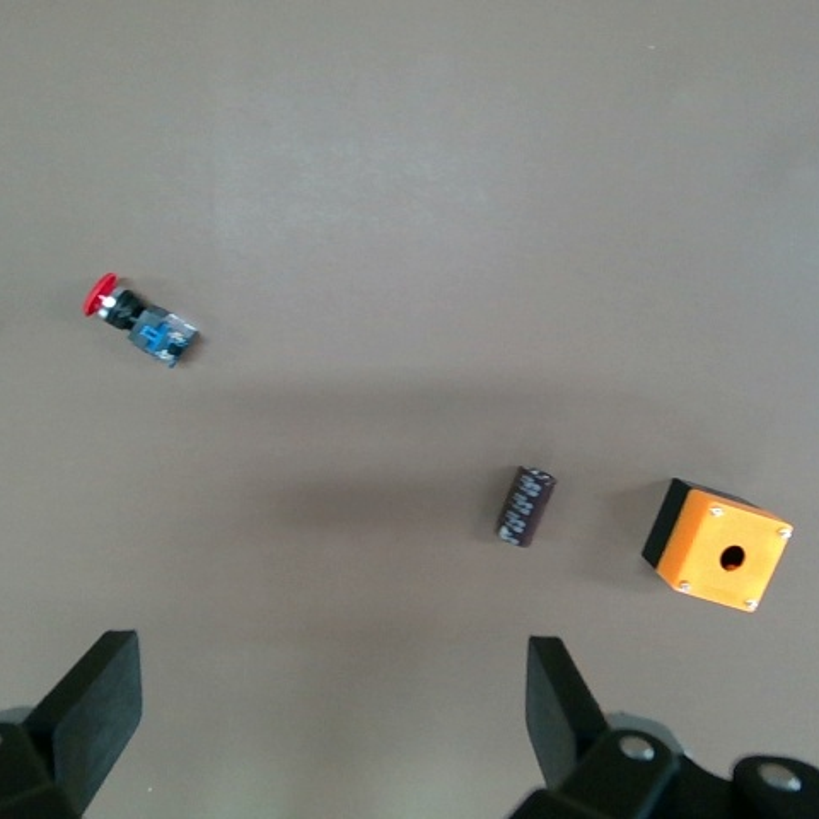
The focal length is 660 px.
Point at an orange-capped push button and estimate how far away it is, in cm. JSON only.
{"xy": [714, 545], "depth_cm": 50.8}
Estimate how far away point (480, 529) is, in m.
0.565
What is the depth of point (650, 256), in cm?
52.1
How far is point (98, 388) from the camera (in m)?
0.529
